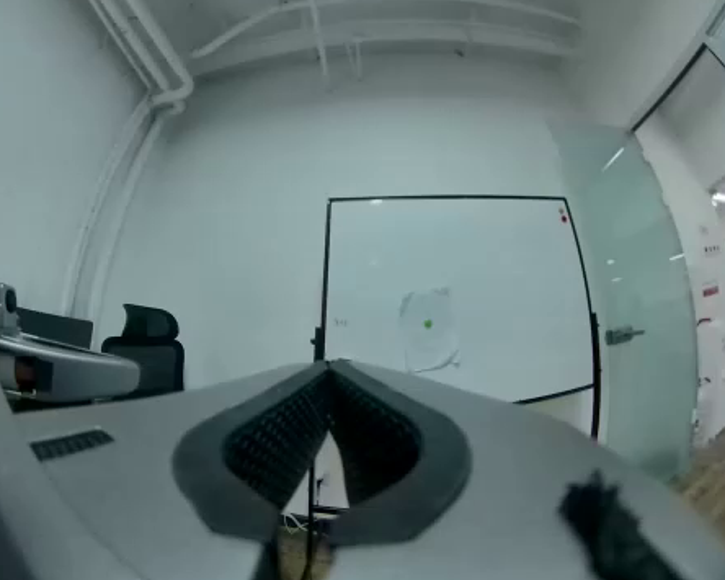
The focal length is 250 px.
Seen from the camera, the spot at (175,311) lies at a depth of 49.6 in.
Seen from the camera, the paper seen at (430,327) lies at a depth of 37.1 in.
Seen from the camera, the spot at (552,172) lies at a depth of 56.0 in.
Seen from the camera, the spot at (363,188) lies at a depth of 55.5 in.
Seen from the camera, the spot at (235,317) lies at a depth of 49.7 in.
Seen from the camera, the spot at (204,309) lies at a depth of 49.9 in.
